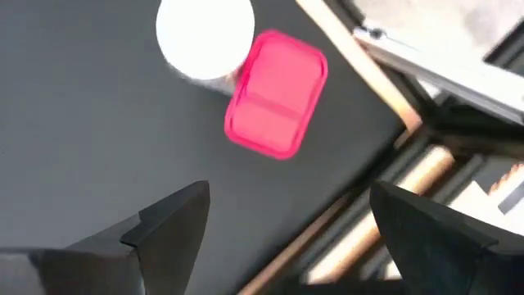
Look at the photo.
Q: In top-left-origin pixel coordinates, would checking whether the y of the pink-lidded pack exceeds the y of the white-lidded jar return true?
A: yes
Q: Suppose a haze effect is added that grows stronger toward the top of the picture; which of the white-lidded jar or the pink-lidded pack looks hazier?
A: the white-lidded jar
